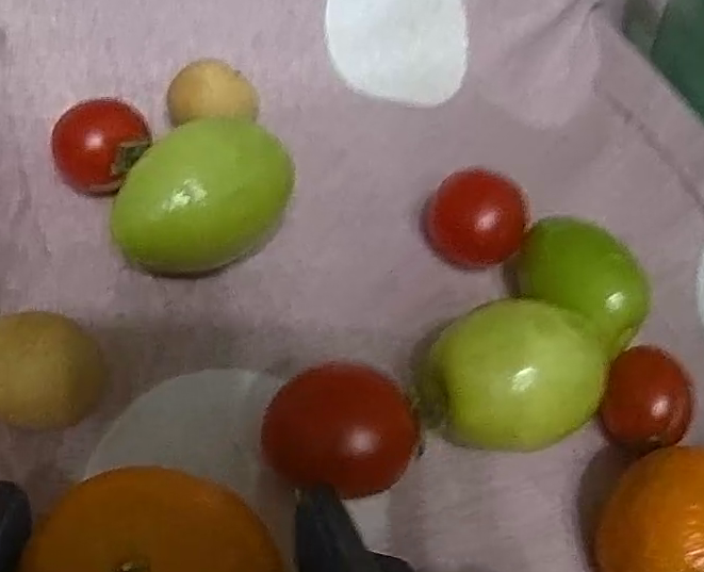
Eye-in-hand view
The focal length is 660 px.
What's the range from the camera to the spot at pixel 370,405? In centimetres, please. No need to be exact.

~13 centimetres.

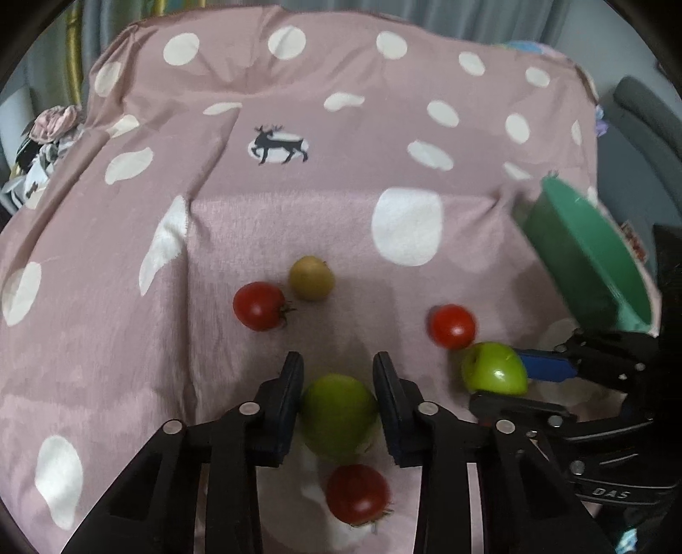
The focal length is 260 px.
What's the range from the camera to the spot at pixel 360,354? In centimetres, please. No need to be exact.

~15 centimetres.

